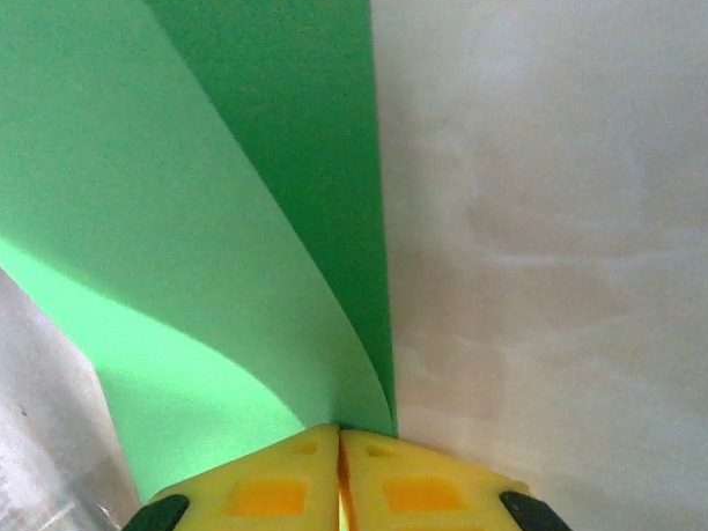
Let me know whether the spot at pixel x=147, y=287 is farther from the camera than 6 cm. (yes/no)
Yes
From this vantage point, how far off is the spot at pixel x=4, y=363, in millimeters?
~181 mm
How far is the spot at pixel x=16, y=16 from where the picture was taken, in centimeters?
~8.3 cm
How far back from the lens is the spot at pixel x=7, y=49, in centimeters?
~8.6 cm
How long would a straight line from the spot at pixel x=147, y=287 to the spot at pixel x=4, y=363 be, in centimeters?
~13.3 cm
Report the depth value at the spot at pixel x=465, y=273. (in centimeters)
~6.4 cm
